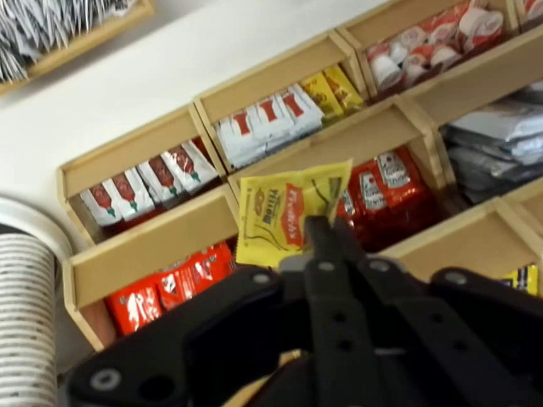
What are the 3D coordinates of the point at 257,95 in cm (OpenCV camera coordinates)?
(-1.5, -10.8, 46.5)

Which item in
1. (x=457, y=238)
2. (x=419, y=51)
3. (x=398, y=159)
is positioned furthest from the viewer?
(x=419, y=51)

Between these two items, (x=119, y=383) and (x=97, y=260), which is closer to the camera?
(x=119, y=383)

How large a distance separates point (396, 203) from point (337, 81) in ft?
0.476

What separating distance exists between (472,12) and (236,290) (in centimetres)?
47.1

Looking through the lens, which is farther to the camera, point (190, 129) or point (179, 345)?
point (190, 129)

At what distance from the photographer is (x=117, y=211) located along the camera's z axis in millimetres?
514

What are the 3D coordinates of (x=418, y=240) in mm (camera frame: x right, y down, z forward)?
(99, 25, 321)

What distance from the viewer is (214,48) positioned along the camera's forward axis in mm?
459

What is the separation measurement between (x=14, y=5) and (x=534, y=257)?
1.250 feet

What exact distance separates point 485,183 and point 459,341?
31.9 cm

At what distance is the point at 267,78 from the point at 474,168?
21.4cm

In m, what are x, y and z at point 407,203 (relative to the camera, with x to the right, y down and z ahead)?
(0.119, 0.000, 0.416)

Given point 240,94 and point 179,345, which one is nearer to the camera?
point 179,345

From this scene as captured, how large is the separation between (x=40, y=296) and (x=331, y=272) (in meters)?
0.437

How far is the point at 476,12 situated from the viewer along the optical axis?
478mm

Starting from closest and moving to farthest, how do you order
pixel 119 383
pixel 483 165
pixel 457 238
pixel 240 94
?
1. pixel 119 383
2. pixel 457 238
3. pixel 483 165
4. pixel 240 94

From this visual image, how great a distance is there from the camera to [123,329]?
1.393 feet

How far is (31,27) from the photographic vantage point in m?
0.322

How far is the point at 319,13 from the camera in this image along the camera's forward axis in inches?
18.65

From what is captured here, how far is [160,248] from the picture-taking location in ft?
1.284

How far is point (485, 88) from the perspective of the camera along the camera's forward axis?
38.7 cm

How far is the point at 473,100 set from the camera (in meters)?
0.384
